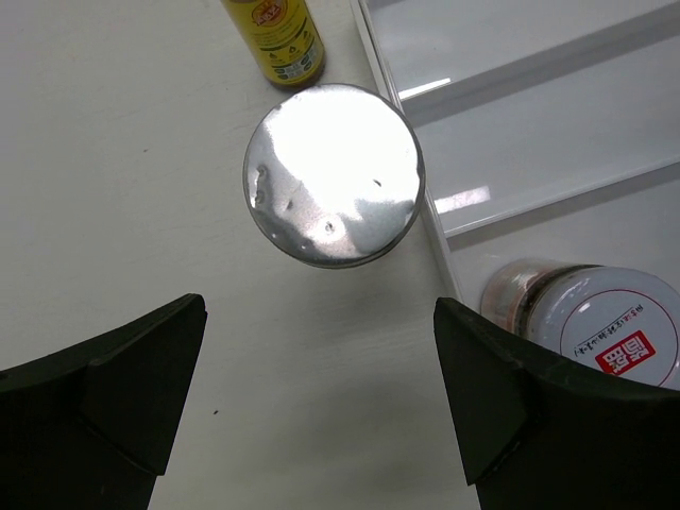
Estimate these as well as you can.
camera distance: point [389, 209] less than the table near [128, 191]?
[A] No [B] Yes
B
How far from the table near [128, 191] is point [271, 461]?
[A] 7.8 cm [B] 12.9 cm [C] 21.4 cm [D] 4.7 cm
C
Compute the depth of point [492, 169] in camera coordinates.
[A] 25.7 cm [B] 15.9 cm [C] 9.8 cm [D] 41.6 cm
A
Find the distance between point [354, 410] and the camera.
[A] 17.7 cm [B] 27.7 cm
B
